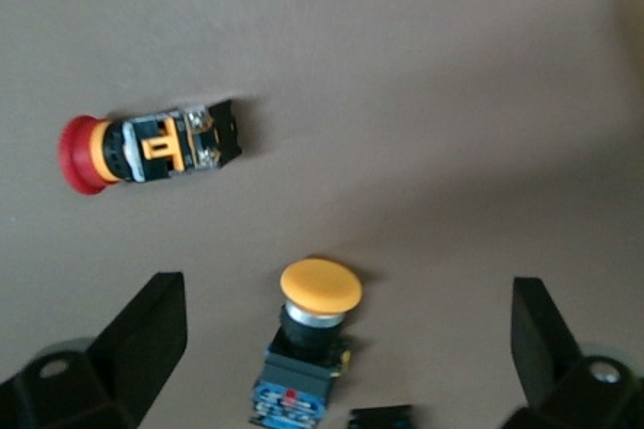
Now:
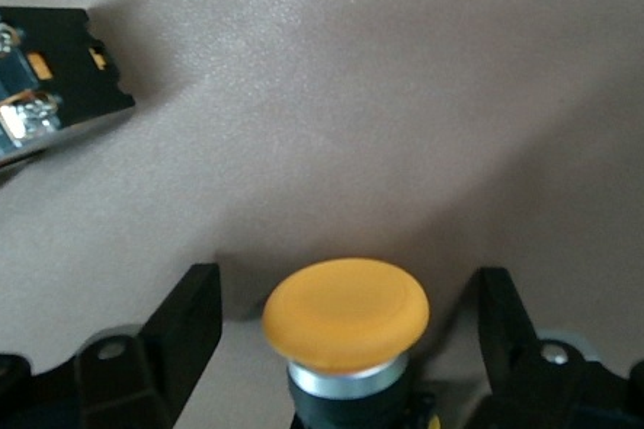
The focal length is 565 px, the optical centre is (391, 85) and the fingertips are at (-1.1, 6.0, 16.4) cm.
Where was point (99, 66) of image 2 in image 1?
[232, 130]
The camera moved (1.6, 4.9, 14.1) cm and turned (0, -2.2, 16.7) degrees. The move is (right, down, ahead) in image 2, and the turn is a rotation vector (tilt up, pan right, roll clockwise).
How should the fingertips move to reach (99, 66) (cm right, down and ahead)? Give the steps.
Match in image 1: (232, 130)
Lens distortion: small
With the camera's turn undone = (232, 130) rotated by (0, 2.2, -16.7) degrees = (274, 170)
Parallax in x = 274 - 99 = 175 px
Pixels from centre = 274 - 391 = -117 px
Depth = (focal length · move right - pixels from centre · move ahead) / parallax = (565 · 1.6 - (-117) · 14.1) / 175 = (904 - (-1649.7)) / 175 = 2553.7 / 175 = 14.6 cm
Right of the camera = (x - centre x) · depth / focal length = (99 - 391) · 14.6 / 565 = -7.5 cm
Down from the camera = (y - centre y) · depth / focal length = (66 - 85) · 14.6 / 565 = -0.5 cm
From the fingertips = (right, down, depth) - fingertips = (-7.5, -0.5, 14.6) - (-1.1, 6.0, 16.4) = (-6.4, -6.5, -1.8) cm
Between the fingers? no
